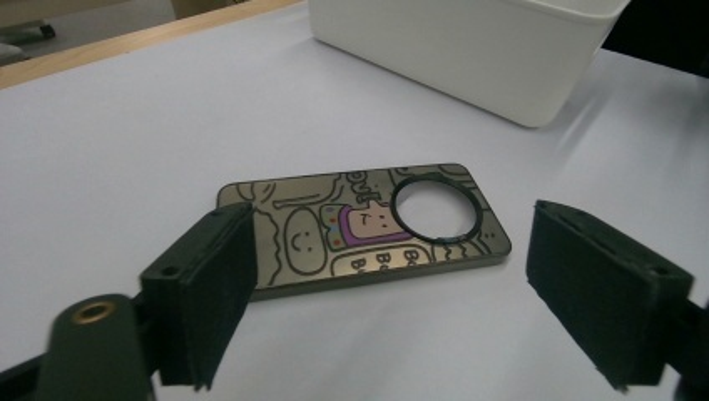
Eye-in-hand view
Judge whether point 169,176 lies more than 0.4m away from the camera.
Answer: No.
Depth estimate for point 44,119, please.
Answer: 0.278m.
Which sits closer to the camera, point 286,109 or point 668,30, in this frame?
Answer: Point 286,109.
